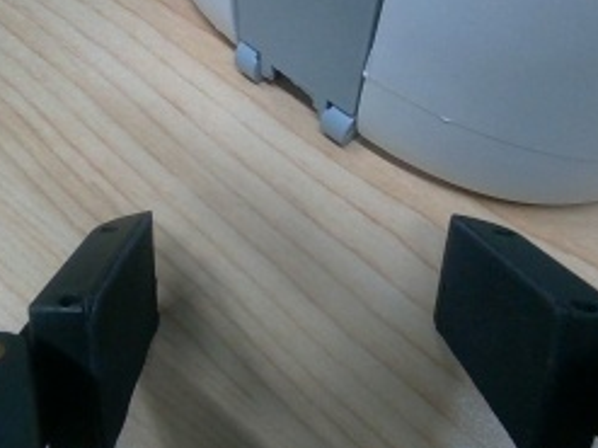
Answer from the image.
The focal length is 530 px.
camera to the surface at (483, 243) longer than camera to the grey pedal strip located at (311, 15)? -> No.
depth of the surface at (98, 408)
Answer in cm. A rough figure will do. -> 6
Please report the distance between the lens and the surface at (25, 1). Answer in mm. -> 152
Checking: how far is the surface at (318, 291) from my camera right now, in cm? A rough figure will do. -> 11
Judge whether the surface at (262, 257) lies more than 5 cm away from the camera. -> Yes.
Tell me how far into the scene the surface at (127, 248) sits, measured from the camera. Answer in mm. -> 78
